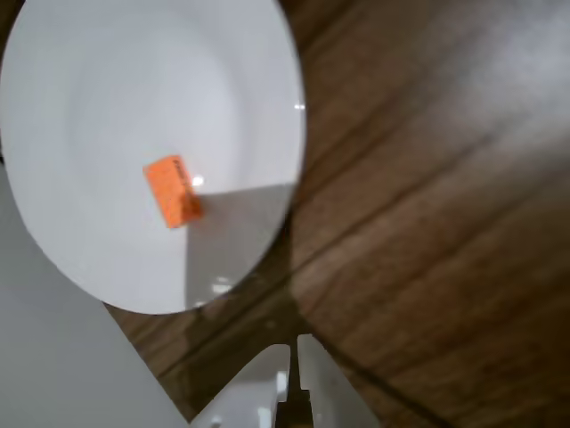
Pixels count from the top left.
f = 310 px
Operator: what is distance of the lego block at column 172, row 191 to the camera
Robot: Somewhere near 0.165 metres.
Operator: Less than 0.06 metres from the camera: is that where the surface at column 466, row 270 is? Return a boolean.
Robot: False
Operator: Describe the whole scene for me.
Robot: A round white dish with a small orange block on it sits on a brown wood-grain surface. The tips of a pale gripper reach in from the bottom edge, and a plain light grey area fills the lower left corner. A shadow falls across part of the dish and the wood.
Operator: Is the tabletop at column 445, row 195 nearer than 0.3 metres to the camera or not? Return a boolean.
Robot: True
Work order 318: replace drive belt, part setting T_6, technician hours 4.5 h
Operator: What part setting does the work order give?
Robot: The part setting is T_6.
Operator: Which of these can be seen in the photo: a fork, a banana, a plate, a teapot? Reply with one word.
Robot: Plate
Operator: I want to know how far the surface at column 558, row 214 is from the tabletop at column 445, row 195.
Robot: Looks like 0.040 metres.
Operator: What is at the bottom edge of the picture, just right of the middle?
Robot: It is the pair of pale fingers of the gripper.
